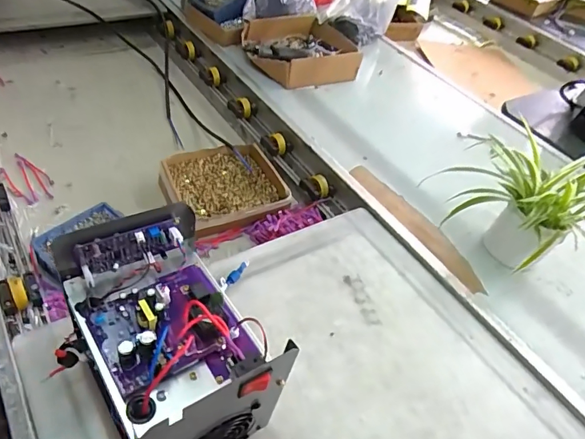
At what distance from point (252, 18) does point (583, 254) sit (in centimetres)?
94.8

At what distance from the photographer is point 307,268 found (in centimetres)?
72.1

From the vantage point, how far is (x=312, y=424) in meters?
0.55

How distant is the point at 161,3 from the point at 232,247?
1.12 metres

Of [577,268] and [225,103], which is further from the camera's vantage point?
[225,103]

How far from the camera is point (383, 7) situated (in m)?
1.34

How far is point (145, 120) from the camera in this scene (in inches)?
42.58

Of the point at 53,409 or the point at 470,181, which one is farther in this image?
the point at 470,181

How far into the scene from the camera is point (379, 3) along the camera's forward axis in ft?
4.38

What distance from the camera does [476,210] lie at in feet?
2.82

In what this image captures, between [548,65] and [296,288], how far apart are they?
1.33 m

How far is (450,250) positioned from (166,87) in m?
0.79

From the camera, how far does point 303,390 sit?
577 millimetres

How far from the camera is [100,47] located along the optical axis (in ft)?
4.34

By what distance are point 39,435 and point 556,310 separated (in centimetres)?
75.3

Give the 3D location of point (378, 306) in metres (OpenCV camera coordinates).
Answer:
(0.126, 0.131, 0.692)

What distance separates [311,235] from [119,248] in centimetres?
37.7

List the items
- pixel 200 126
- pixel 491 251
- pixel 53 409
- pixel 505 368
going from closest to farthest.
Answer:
pixel 53 409 → pixel 505 368 → pixel 491 251 → pixel 200 126

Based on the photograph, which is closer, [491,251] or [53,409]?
[53,409]

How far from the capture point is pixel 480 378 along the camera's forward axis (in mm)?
639

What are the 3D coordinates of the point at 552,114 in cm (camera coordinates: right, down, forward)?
(62.7, -25.5, 119.9)

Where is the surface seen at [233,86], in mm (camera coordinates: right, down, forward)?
(-155, -344, 1174)

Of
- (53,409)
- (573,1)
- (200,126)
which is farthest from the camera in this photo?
(573,1)
